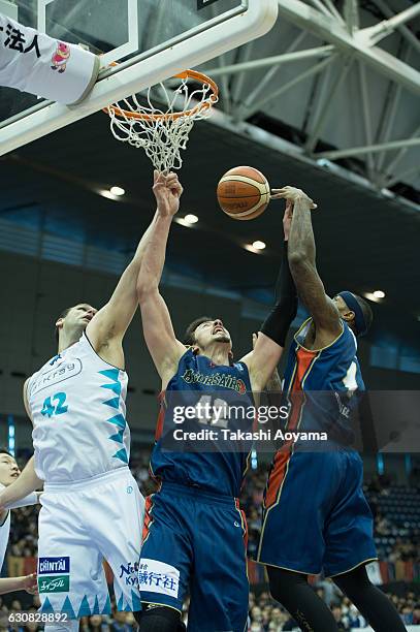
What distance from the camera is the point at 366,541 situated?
4.24 metres

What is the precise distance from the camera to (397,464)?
30125mm

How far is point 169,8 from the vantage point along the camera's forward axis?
16.2 feet

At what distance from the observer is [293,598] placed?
4078 millimetres

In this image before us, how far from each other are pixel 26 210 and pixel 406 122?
26.1ft

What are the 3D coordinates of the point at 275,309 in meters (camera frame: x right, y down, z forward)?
(0.34, -0.04, 4.62)

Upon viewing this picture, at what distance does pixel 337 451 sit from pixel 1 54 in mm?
2661

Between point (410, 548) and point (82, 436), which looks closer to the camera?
point (82, 436)

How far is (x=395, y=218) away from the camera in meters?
17.2

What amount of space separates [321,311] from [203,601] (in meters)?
1.51

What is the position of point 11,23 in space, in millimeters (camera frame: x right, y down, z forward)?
(-1017, -1502, 4488)

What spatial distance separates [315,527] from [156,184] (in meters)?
1.96

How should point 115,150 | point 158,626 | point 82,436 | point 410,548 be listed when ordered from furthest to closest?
1. point 410,548
2. point 115,150
3. point 82,436
4. point 158,626

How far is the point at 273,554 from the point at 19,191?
46.4 ft

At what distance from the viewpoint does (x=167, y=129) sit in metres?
5.80

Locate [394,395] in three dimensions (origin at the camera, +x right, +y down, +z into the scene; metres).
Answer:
(5.07, 2.17, 24.02)

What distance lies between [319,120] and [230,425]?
33.9ft

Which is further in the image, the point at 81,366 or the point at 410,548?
the point at 410,548

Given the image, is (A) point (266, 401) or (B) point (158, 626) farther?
(A) point (266, 401)

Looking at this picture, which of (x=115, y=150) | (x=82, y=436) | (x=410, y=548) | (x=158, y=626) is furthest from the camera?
(x=410, y=548)

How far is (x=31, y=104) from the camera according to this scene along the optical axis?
5.44 m

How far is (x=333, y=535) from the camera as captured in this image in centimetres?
427

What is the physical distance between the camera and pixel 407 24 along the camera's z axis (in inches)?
577
